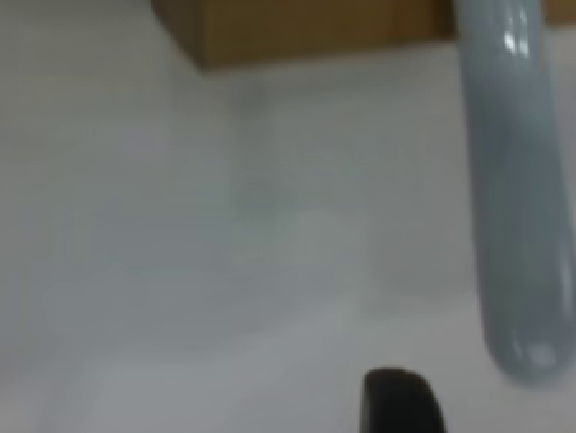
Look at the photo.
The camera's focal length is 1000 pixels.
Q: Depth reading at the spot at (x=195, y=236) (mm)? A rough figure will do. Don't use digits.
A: one hundred seventy-seven millimetres
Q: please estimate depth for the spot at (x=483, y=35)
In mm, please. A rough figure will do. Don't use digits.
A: one hundred twenty-six millimetres
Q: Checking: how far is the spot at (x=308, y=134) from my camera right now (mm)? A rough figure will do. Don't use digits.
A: one hundred seventy-six millimetres
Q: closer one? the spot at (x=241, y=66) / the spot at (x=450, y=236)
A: the spot at (x=241, y=66)
